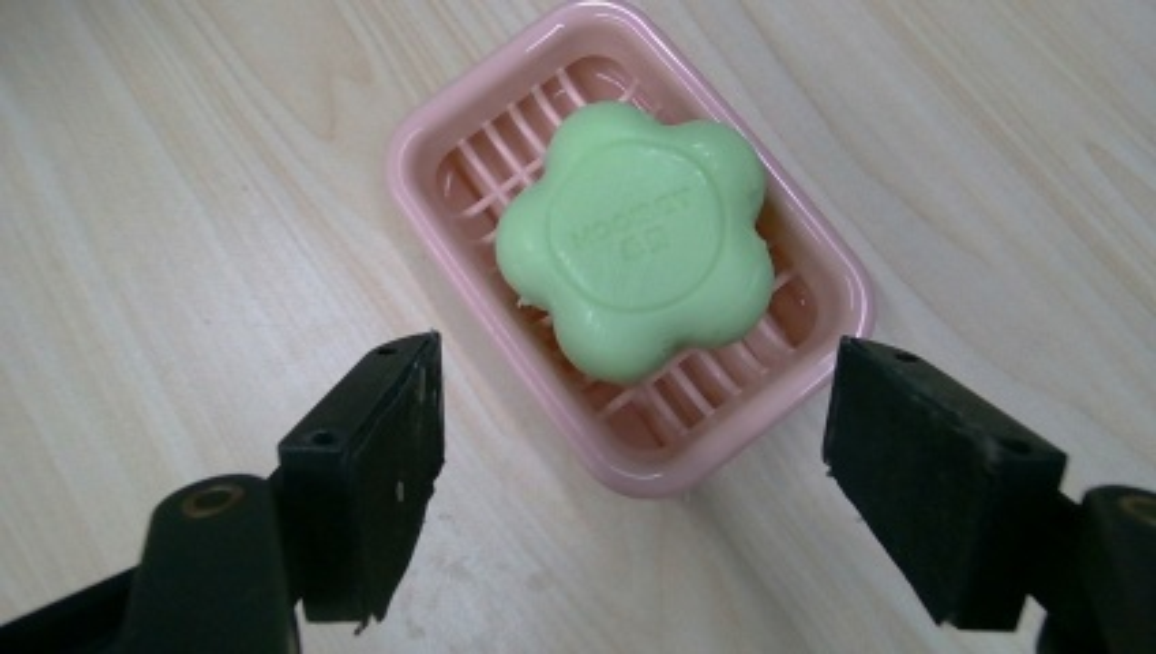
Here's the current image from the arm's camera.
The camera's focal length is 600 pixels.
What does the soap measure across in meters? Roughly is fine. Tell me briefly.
Probably around 0.06 m.
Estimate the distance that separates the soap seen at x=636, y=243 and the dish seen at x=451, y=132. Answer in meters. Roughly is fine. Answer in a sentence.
That's roughly 0.07 m.
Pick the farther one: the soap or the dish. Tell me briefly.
Farther: the dish
